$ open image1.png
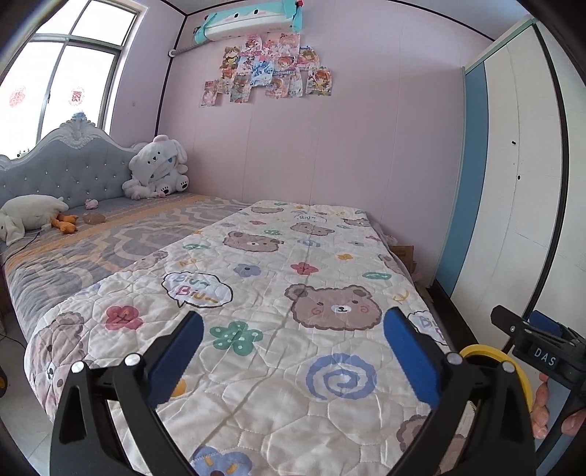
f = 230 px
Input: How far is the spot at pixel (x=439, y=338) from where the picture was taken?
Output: The camera's distance to the spot at pixel (x=439, y=338) comes out to 40.5 centimeters.
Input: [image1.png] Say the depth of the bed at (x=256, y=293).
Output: The bed at (x=256, y=293) appears at a camera distance of 52.6 centimeters.
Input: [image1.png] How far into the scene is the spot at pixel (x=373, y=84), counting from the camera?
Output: The distance between the lens and the spot at pixel (x=373, y=84) is 137.5 centimeters.
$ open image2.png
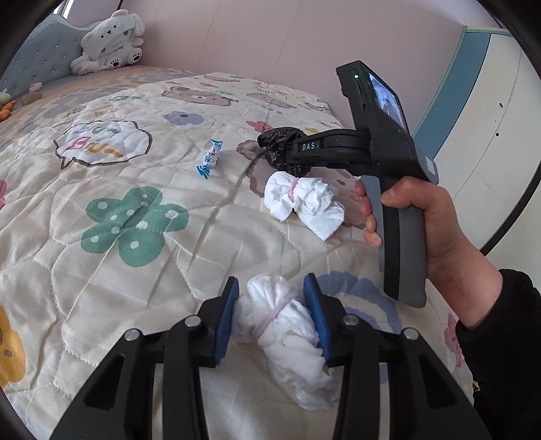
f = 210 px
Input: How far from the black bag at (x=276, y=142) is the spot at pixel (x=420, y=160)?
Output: The distance from the spot at pixel (x=420, y=160) to the black bag at (x=276, y=142) is 18.2 centimeters.
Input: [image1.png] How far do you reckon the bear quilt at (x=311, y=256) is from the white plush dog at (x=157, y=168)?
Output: The actual distance between the bear quilt at (x=311, y=256) and the white plush dog at (x=157, y=168) is close to 174.3 centimeters.
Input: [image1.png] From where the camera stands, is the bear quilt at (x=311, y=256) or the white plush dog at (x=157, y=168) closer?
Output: In the comparison between the bear quilt at (x=311, y=256) and the white plush dog at (x=157, y=168), the closer to the camera is the bear quilt.
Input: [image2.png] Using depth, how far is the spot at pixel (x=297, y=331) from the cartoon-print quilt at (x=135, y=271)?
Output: The 3D distance between the spot at pixel (x=297, y=331) and the cartoon-print quilt at (x=135, y=271) comes to 10.7 centimeters.
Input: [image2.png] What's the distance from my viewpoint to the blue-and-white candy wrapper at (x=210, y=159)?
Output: The depth of the blue-and-white candy wrapper at (x=210, y=159) is 22.1 centimeters.
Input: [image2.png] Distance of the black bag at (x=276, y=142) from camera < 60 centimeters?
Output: Yes.
